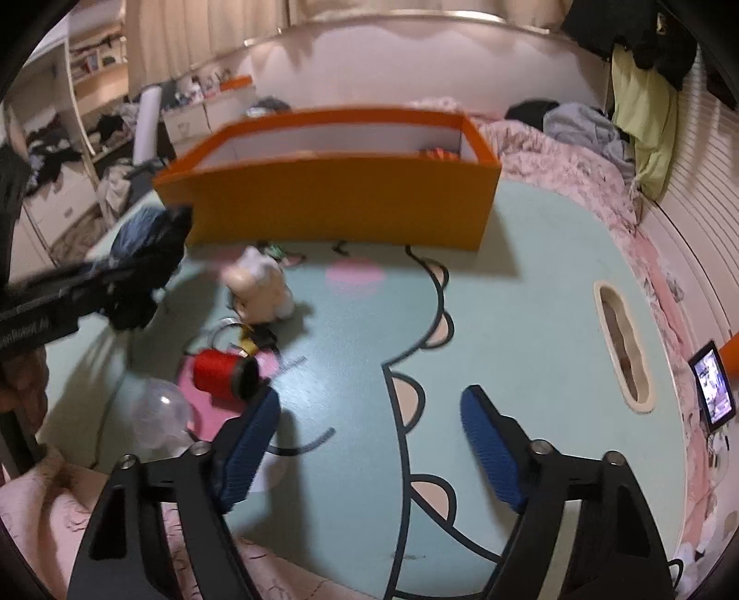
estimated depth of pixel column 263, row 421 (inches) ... 3.6
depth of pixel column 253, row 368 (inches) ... 4.8
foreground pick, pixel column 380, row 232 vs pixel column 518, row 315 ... pixel column 518, row 315
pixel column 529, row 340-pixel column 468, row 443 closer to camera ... pixel column 468, row 443
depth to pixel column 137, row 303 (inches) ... 5.0
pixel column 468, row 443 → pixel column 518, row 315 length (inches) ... 3.2
